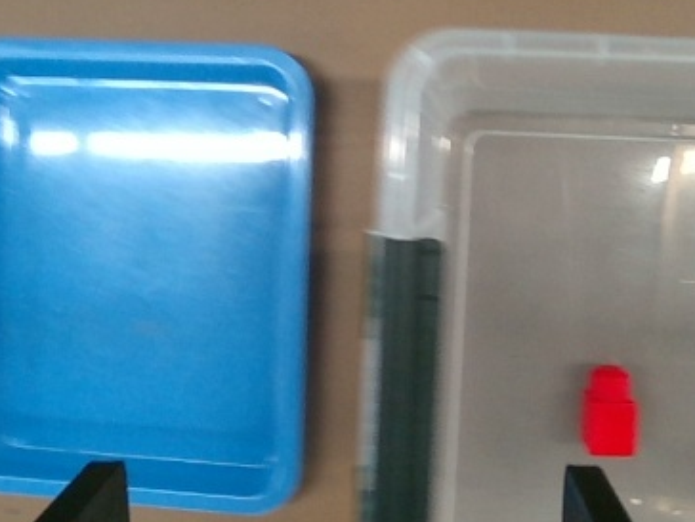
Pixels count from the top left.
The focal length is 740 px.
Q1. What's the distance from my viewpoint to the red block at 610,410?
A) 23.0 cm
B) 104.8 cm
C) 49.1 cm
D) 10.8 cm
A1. C

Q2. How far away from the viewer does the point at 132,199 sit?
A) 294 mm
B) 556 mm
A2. B

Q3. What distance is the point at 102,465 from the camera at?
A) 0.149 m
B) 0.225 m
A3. A

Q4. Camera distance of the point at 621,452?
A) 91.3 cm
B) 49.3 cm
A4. B

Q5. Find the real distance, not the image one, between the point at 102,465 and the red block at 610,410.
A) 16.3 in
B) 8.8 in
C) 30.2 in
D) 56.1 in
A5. A

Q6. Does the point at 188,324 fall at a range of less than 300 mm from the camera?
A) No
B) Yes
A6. A

